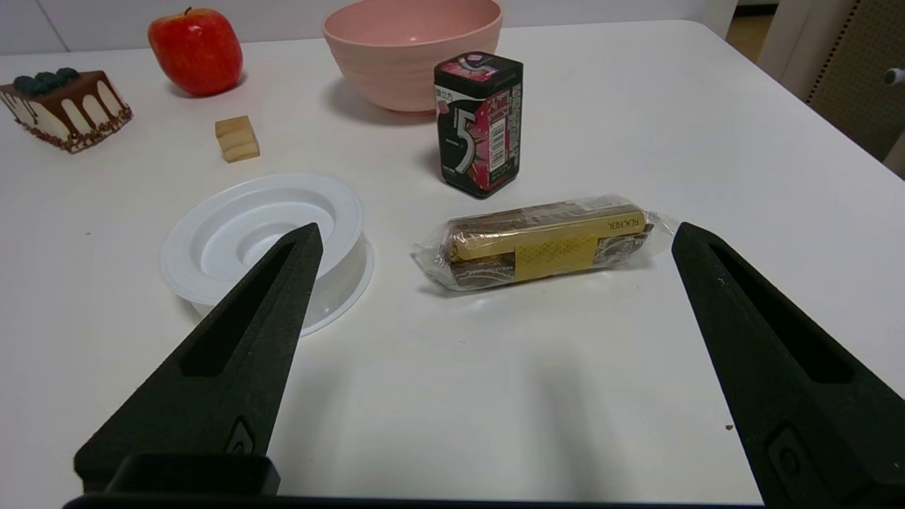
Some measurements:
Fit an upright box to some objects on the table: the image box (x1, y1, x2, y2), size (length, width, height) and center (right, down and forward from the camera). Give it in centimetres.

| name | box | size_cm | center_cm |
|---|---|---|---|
| wrapped brown snack bar | [414, 195, 675, 291] | [14.7, 4.4, 3.6] | [5.4, -0.6, 24.6] |

